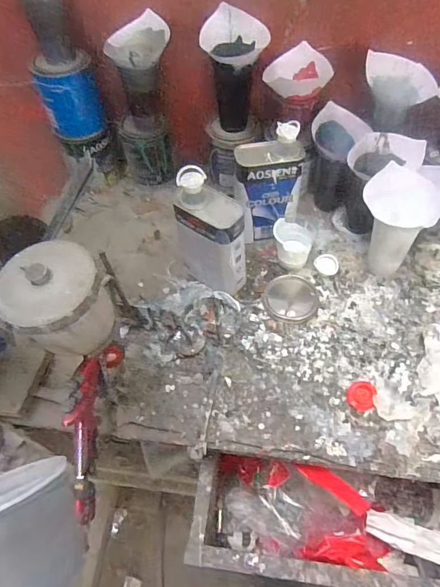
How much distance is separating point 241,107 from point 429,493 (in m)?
0.775

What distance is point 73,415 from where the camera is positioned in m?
0.523

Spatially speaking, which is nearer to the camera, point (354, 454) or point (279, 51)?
point (354, 454)

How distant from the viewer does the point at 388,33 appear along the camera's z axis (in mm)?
696

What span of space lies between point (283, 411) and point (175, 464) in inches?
26.11

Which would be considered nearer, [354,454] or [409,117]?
[354,454]

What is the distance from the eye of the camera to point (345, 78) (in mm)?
758

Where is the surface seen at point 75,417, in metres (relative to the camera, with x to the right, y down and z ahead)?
(-0.179, 0.153, 0.528)

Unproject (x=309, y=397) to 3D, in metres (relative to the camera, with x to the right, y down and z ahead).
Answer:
(0.135, 0.158, 0.635)

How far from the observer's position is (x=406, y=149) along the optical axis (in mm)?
703

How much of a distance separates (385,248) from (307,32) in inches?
15.82

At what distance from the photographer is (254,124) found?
2.600 feet

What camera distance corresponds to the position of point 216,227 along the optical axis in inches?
24.33

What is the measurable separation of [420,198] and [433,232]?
0.693 ft

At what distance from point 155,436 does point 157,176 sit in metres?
0.531

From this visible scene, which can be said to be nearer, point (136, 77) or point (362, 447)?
point (362, 447)

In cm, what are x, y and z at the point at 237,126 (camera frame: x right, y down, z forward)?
(3.5, -32.6, 80.3)

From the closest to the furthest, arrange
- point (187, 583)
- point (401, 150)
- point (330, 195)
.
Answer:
1. point (401, 150)
2. point (330, 195)
3. point (187, 583)

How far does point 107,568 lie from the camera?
1253 mm

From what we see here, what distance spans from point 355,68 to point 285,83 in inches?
5.56

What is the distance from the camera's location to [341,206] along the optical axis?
32.40 inches

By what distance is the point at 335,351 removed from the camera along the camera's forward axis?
671mm

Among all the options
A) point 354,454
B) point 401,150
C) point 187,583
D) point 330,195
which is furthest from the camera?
point 187,583
